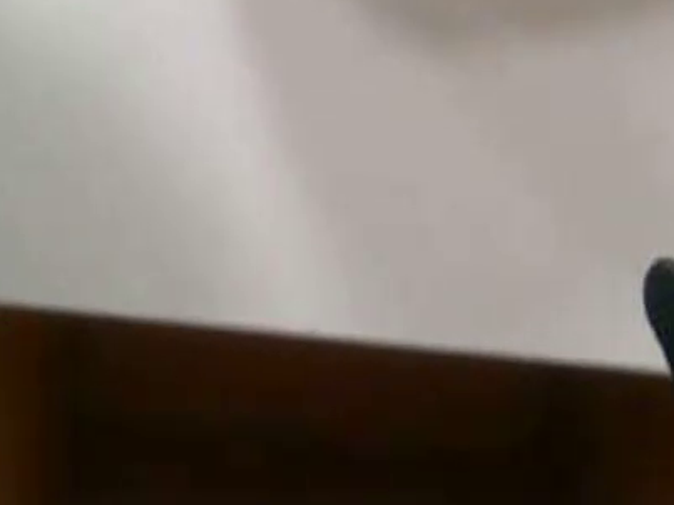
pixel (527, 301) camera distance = 291 mm
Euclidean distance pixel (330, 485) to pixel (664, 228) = 355 mm
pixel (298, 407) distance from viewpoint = 640 mm
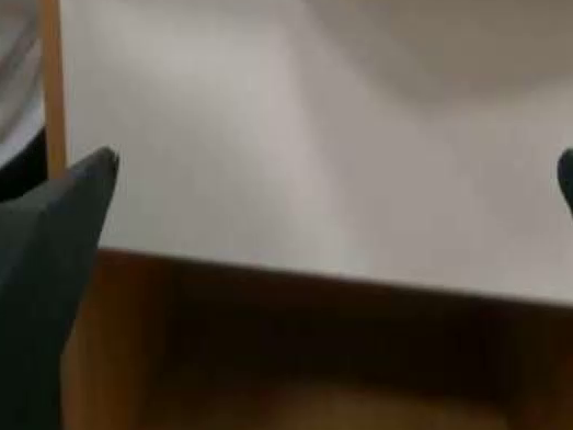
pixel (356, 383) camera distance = 574 mm
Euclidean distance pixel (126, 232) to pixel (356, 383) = 336 mm
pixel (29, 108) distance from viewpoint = 365 mm
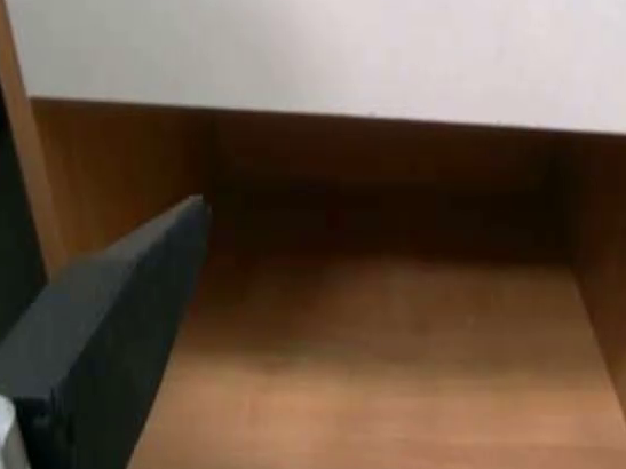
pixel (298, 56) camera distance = 242 mm
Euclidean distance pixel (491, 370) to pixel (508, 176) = 216 mm
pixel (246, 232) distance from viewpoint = 557 mm
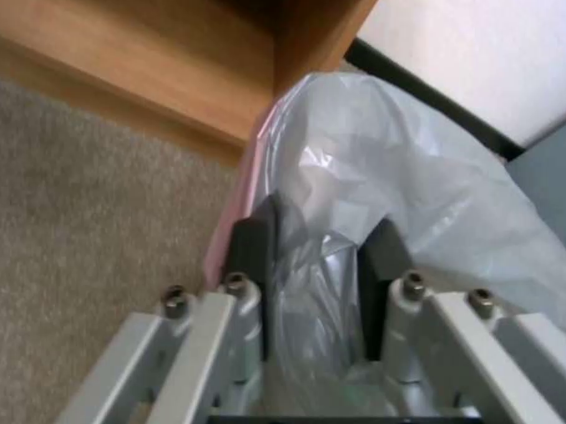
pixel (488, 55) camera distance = 699 mm
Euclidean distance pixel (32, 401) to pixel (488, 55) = 917 mm
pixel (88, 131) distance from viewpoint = 372 mm
